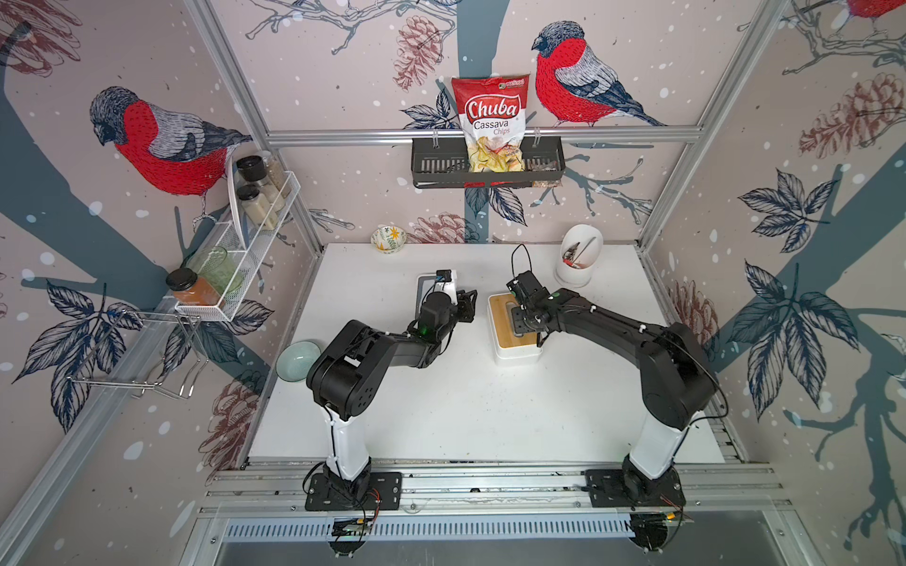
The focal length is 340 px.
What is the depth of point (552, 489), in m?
0.76
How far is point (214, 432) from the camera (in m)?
0.77
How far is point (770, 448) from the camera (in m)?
0.80
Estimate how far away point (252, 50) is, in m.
0.79
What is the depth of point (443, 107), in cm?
92.6
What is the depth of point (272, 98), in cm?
89.1
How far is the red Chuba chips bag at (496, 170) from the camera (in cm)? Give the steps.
Physical size ≈ 15.0 cm
Opposite edges: (468, 171), (525, 170)
Size in pixels = sqrt((525 - 468)^2 + (171 - 170)^2) = 57 px
Depth = focal length * physical size / size in pixels = 340 * 15.0 / 57 = 89.5 cm
